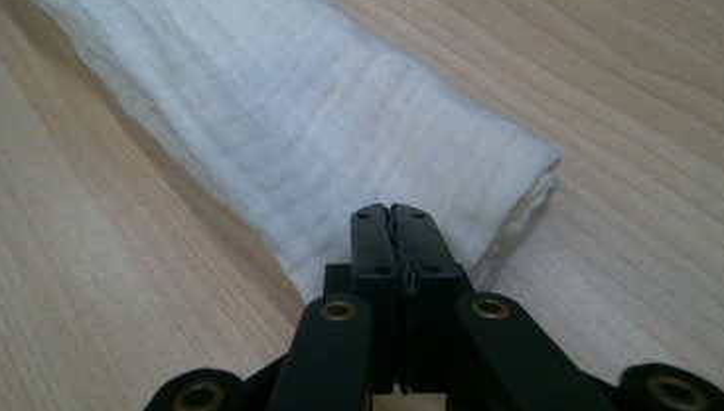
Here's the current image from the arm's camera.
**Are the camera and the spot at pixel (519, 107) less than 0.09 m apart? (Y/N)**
N.

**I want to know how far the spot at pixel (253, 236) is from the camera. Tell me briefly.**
Maybe 0.113 m.

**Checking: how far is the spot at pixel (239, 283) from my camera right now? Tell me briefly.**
0.119 m, roughly.

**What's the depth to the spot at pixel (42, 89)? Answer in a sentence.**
It's 0.151 m away.

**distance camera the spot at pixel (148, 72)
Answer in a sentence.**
It's 0.133 m away.

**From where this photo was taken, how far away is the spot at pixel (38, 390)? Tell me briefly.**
Roughly 0.110 m from the viewpoint.

